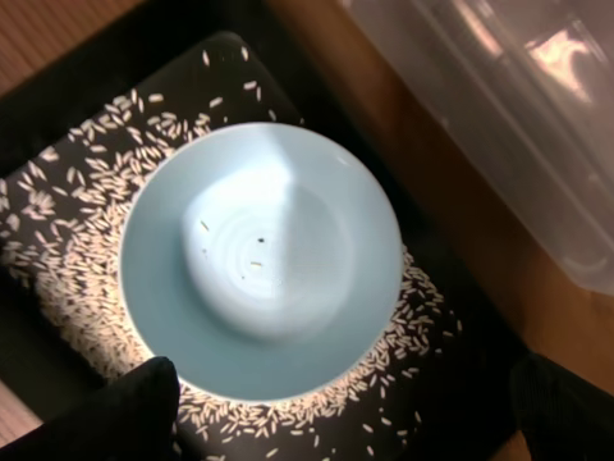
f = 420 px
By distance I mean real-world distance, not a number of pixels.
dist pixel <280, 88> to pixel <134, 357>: 16.2 cm
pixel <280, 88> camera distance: 23.0 cm
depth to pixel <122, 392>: 7.7 cm
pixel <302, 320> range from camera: 23.0 cm
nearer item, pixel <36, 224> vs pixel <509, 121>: Pixel <509, 121>
